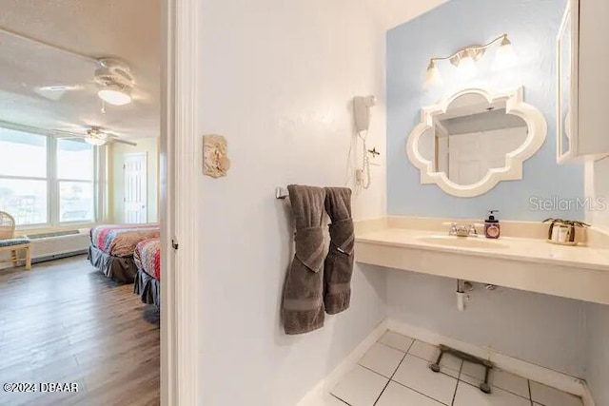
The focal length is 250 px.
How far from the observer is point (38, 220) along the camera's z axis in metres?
4.43

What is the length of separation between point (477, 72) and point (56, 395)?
3203 millimetres

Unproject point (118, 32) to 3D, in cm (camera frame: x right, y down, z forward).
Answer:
(-134, -123, 179)

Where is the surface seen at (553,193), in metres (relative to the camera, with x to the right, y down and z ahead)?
(1.47, -0.06, 1.46)

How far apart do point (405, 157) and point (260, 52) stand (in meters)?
1.41

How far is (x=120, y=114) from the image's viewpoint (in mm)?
3631

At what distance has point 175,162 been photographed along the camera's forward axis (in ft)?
2.54

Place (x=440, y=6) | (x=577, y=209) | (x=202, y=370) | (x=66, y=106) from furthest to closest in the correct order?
(x=66, y=106), (x=440, y=6), (x=577, y=209), (x=202, y=370)

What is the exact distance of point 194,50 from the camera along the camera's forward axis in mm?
791

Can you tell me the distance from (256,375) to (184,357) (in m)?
0.38

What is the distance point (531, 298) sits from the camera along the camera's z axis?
1506 millimetres

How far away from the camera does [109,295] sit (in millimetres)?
2693

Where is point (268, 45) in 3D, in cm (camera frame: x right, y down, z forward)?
(-15, -68, 106)

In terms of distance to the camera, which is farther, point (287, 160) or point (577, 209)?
point (577, 209)

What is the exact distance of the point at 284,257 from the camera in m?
1.15

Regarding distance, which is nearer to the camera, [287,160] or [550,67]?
[287,160]

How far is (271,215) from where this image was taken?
42.8 inches

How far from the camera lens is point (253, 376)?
1.02 meters

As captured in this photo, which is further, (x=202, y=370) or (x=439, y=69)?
(x=439, y=69)

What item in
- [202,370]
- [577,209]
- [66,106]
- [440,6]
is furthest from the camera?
[66,106]

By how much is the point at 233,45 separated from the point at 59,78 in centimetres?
278

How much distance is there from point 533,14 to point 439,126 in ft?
2.54

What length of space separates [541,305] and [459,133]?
3.93 ft
